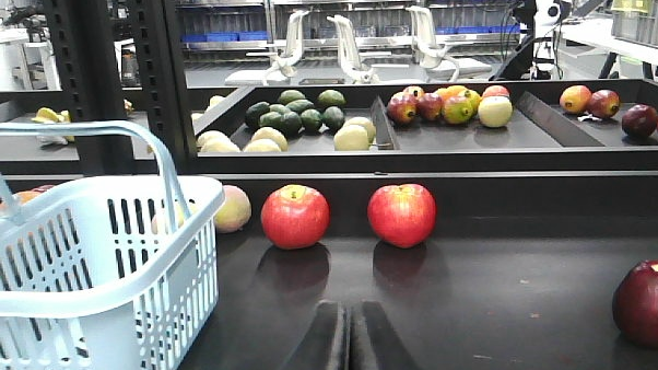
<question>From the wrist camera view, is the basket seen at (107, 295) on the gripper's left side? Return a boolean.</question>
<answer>true</answer>
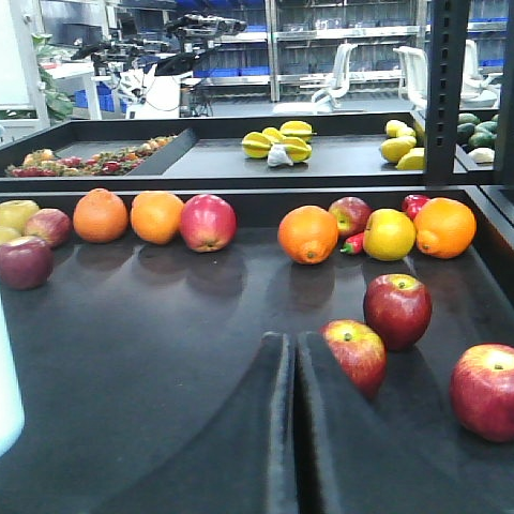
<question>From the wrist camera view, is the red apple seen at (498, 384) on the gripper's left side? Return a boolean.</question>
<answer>false</answer>
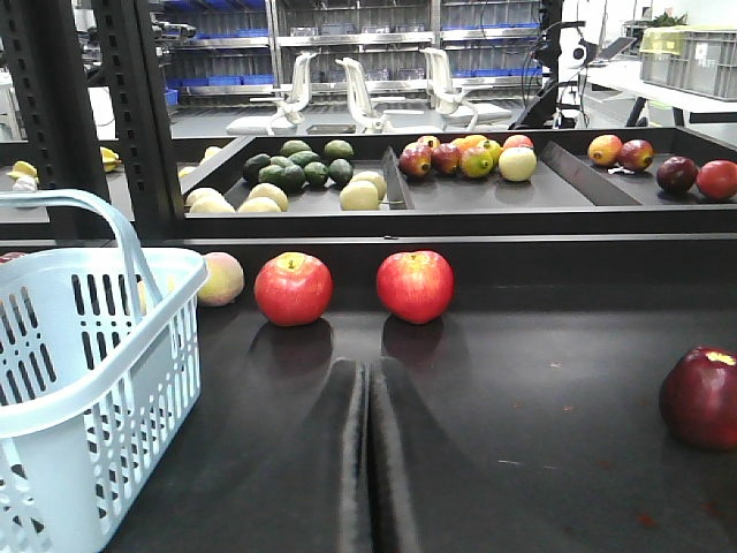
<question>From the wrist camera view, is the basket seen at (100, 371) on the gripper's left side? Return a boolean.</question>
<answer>true</answer>
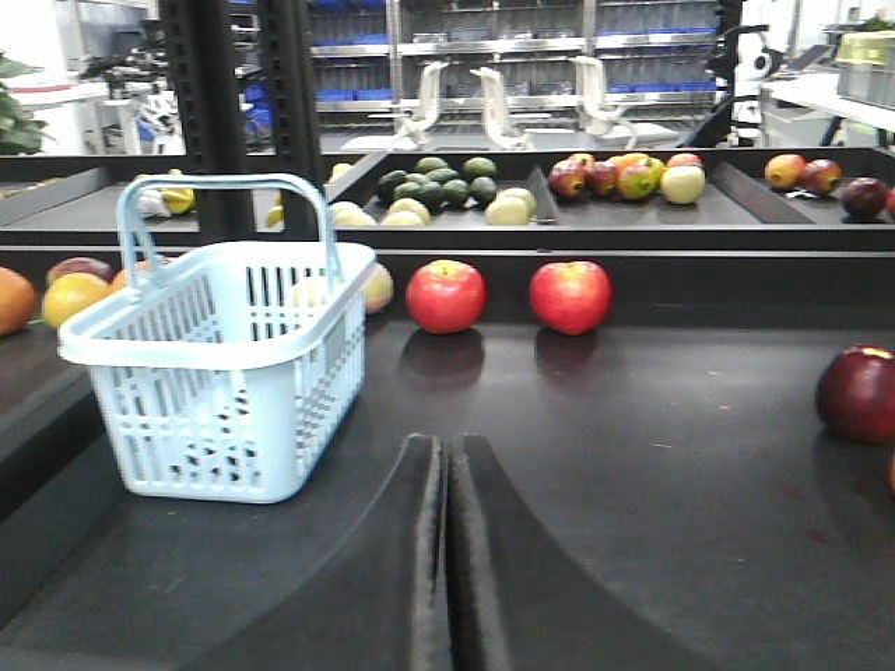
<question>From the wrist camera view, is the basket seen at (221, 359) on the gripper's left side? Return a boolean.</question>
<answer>true</answer>
